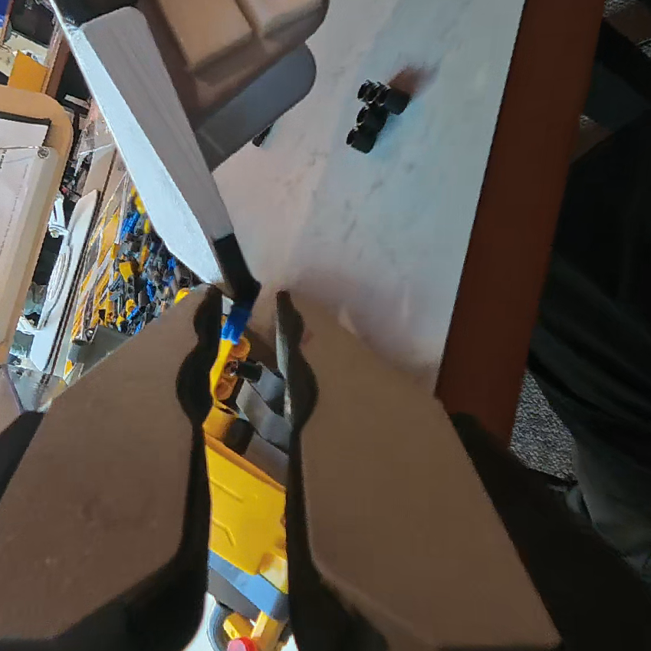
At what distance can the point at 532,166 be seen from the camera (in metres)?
0.186

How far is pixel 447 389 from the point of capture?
17.0 cm

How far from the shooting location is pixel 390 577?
0.071 m

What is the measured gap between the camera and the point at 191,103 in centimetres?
13.5

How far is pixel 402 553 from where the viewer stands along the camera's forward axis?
7.4 centimetres

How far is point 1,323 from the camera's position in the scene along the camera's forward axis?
592 mm

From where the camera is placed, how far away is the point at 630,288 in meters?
0.286

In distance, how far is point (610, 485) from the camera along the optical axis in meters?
0.605

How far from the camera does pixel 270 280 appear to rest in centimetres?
26.9
